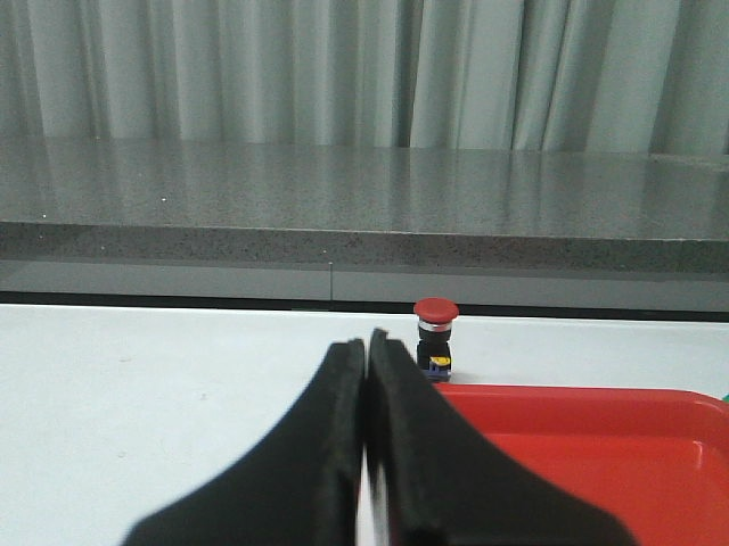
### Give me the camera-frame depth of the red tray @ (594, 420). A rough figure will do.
The red tray @ (594, 420) sits 433 mm from the camera.

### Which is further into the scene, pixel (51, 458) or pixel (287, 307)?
Comparing how far pixel (51, 458) and pixel (287, 307) are from the camera, the farther is pixel (287, 307).

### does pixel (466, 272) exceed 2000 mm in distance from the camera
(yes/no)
No.

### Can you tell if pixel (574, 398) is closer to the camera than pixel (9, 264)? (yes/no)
Yes.

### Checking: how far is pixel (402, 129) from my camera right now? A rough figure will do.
As far as I can tell, pixel (402, 129) is 1214 mm from the camera.

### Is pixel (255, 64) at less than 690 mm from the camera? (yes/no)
No.

